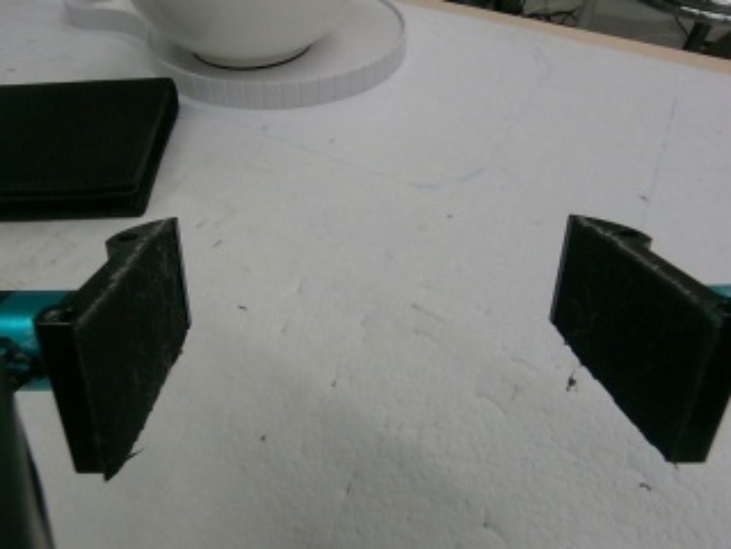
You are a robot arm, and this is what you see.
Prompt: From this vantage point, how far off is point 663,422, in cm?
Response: Depth: 8.1 cm.

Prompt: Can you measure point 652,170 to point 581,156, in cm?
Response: 3.2 cm

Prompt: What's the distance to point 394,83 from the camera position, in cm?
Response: It's 29.6 cm away.

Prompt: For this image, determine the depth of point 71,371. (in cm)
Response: Somewhere near 6.9 cm.

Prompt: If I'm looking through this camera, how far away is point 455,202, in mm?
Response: About 223 mm.

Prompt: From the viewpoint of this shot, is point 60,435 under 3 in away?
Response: No

